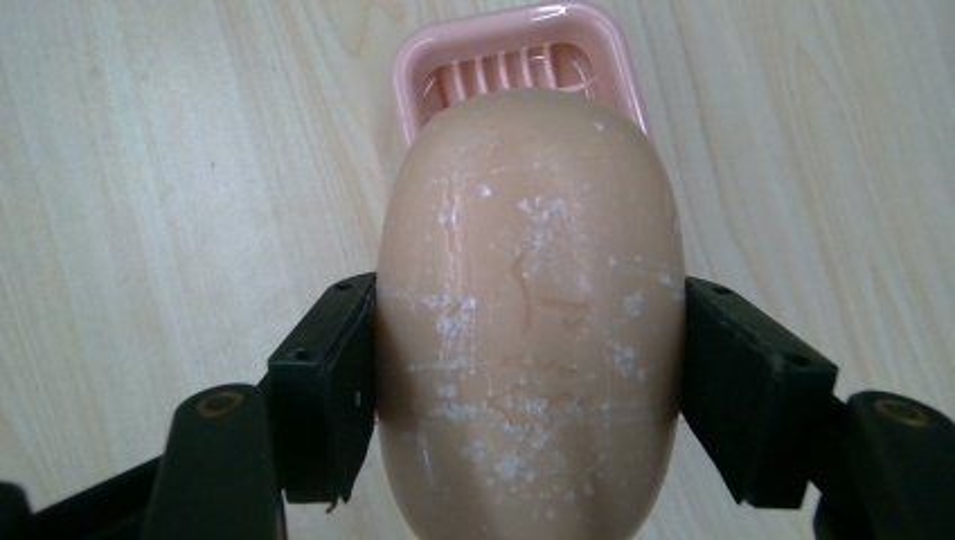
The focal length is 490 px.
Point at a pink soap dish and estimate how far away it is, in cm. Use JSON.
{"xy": [548, 46], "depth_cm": 17.4}
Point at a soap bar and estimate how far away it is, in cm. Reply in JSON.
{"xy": [528, 311], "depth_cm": 7.2}
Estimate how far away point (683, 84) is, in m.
0.206
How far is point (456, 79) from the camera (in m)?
0.172
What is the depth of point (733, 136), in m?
0.207
